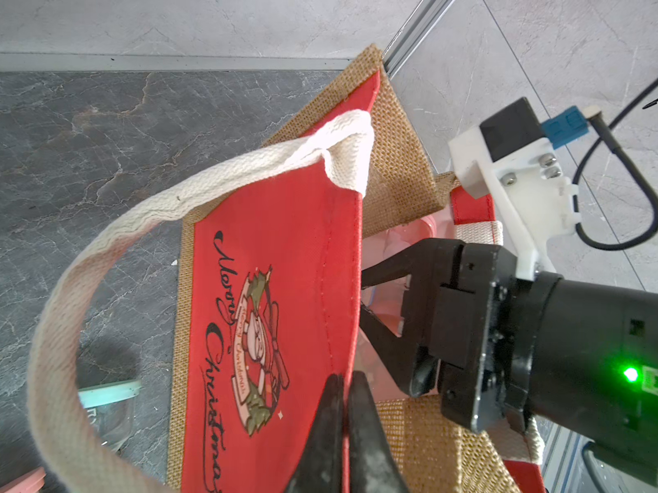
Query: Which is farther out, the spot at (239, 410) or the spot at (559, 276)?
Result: The spot at (239, 410).
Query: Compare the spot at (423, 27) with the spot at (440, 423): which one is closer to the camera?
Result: The spot at (440, 423).
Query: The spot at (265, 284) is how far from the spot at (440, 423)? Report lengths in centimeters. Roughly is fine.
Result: 10cm.
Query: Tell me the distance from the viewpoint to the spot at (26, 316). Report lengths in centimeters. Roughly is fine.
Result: 23cm.
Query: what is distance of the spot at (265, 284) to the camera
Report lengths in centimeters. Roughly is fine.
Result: 15cm.
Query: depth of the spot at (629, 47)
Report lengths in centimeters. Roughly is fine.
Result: 33cm.
